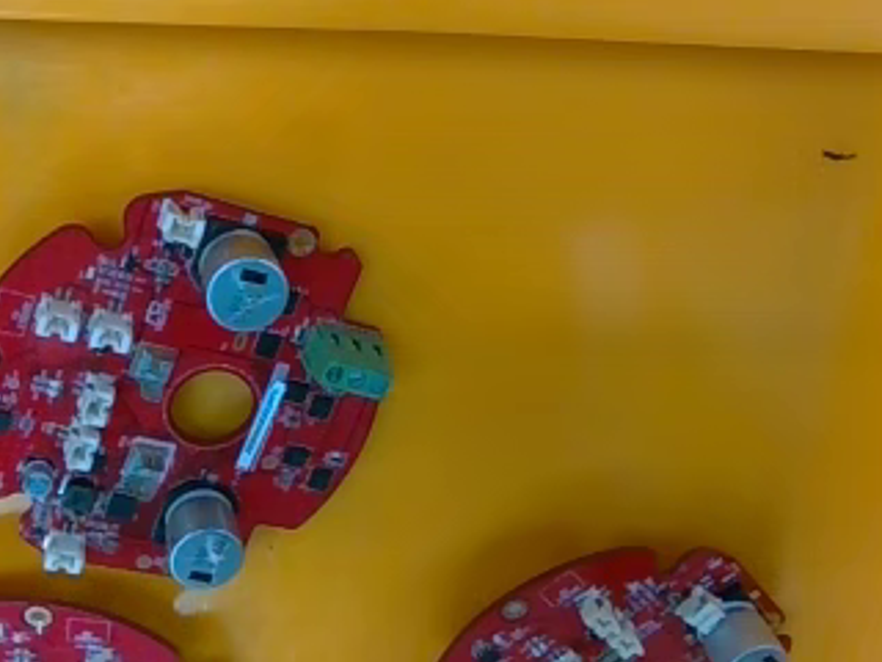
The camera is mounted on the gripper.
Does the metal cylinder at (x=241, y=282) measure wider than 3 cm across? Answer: no
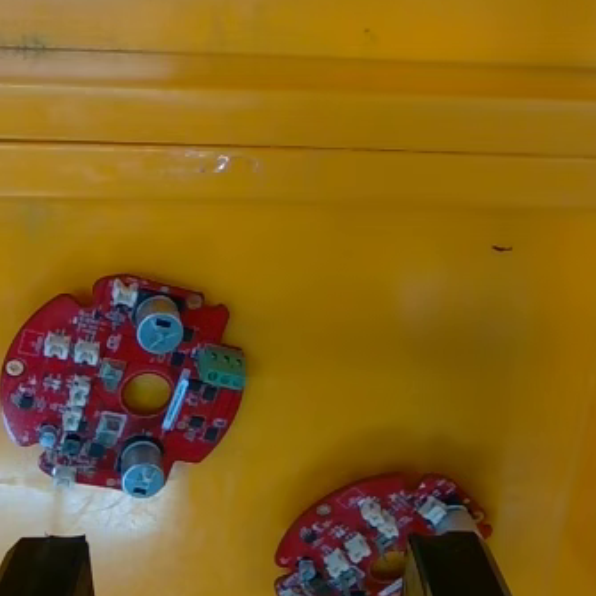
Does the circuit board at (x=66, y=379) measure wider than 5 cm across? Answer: yes
